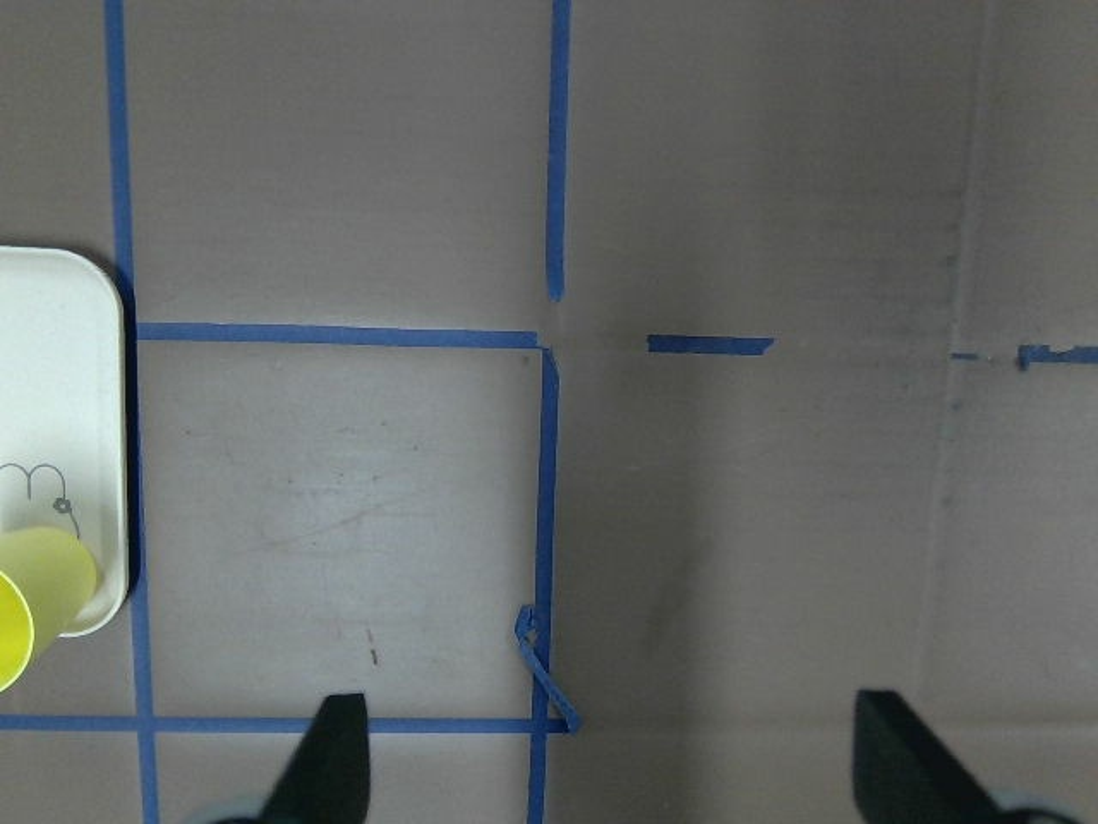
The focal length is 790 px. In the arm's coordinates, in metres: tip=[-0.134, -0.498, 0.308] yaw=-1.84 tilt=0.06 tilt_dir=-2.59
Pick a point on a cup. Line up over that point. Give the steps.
Cup: pixel (47, 570)
Spot straight below the gripper: (552, 436)
Error right in the image ≈ -0.267 m
Error up in the image ≈ -0.058 m
Image right, in the arm's axes = (cos(yaw), sin(yaw)) = (cos(-1.84), sin(-1.84)) = (-0.266, -0.964)
Image up, in the arm's axes = (-sin(yaw), cos(yaw)) = (0.964, -0.266)
Move = error right * image right + error up * image up = -0.267 * (-0.266, -0.964) + (-0.058) * (0.964, -0.266) = (0.015, 0.273) m
Goal = tip + move = (-0.134, -0.498) + (0.015, 0.273) = (-0.119, -0.225) m
Distance to move = sqrt(0.015^2 + 0.273^2) = 0.273 m
Lined up before the move (within 0.02 m)? 0.273 >= 0.02, so no
